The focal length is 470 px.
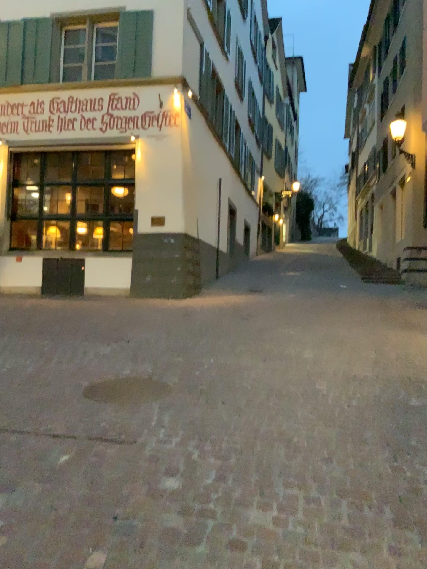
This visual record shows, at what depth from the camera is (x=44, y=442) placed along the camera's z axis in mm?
2834

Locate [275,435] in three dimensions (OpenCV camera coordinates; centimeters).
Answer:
(41, 102, 305)

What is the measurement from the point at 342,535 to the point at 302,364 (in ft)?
9.40

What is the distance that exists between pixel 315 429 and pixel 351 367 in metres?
1.93

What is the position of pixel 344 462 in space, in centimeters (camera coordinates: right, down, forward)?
(76, 106, 272)

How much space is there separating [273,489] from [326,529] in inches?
14.3

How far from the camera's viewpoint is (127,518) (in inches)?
83.7

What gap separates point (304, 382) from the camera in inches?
169

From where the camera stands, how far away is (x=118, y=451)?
276cm

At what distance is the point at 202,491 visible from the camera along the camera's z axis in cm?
236

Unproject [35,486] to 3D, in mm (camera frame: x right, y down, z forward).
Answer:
(-880, 1036, 2348)

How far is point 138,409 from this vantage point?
3.45 metres

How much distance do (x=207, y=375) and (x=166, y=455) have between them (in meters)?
1.62

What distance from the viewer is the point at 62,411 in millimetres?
3357

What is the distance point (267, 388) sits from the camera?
4.03 m

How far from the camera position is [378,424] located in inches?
131
